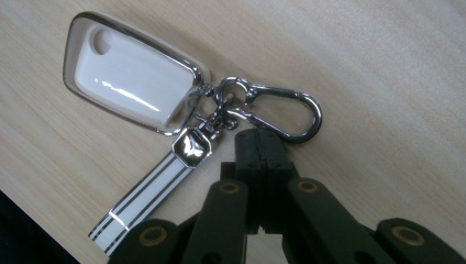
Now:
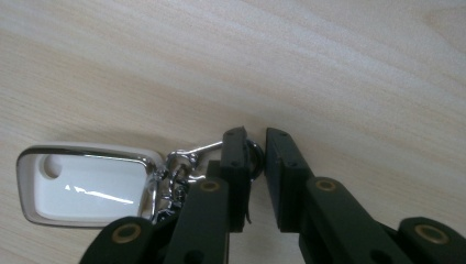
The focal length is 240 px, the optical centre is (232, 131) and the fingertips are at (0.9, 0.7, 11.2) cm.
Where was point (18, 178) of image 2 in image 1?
[68, 38]
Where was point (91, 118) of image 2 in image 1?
[144, 3]
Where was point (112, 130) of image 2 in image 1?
[160, 23]
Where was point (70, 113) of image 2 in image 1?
out of view
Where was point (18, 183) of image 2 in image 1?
[66, 43]
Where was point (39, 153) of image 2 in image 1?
[96, 21]
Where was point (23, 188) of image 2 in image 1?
[69, 51]
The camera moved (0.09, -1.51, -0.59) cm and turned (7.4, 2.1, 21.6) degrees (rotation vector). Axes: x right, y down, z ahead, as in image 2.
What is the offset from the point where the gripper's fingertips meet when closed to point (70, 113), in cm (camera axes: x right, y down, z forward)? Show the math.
In image 1: out of view, so can't triangulate
Depth by eye ≈ 12.5 cm
Right of the camera = (x - centre x) × depth / focal length = (70 - 232) × 12.5 / 240 = -8.4 cm
Down from the camera = (y - centre y) × depth / focal length = (113 - 131) × 12.5 / 240 = -0.9 cm
Offset = (right, down, depth) - fingertips = (-8.4, -0.9, 12.5) - (0.9, 0.7, 11.2) = (-9.3, -1.6, 1.3) cm
Between the fingers? no
